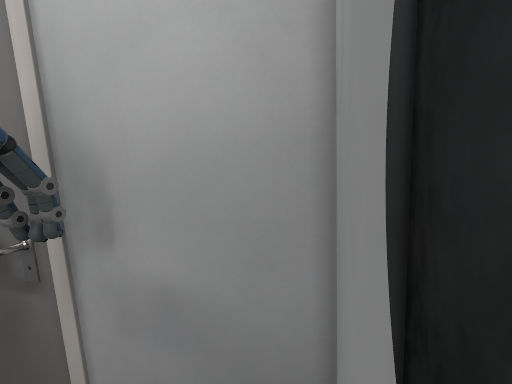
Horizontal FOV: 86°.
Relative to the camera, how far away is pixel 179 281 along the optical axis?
0.52 m

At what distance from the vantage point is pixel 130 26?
1.528ft

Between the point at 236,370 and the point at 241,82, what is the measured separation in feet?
1.70

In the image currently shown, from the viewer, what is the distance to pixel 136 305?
0.56m

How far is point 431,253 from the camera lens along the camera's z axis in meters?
0.31

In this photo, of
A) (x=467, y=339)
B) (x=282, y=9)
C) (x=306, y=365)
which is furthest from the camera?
(x=306, y=365)

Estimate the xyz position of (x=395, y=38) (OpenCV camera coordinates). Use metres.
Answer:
(0.185, -0.204, 0.366)

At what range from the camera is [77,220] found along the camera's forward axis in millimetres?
568

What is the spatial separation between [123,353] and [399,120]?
27.22 inches

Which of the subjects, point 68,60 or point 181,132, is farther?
point 68,60

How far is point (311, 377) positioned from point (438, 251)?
34.0 cm

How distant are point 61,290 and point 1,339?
0.30m

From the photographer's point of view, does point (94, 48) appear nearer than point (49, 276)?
Yes

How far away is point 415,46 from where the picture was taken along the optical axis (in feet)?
1.19

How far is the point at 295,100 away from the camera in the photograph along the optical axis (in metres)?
0.41

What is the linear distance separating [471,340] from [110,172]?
56.5cm

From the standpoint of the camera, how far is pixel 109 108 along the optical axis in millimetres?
503

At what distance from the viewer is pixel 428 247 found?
1.036 ft

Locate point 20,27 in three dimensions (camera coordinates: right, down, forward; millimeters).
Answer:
(-440, -307, 515)

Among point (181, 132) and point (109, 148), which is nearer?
point (181, 132)

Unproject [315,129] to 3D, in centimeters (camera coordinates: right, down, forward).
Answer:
(8.9, -9.3, 41.2)

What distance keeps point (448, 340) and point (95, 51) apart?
652mm

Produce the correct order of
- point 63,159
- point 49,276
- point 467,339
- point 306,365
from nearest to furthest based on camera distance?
point 467,339, point 306,365, point 63,159, point 49,276
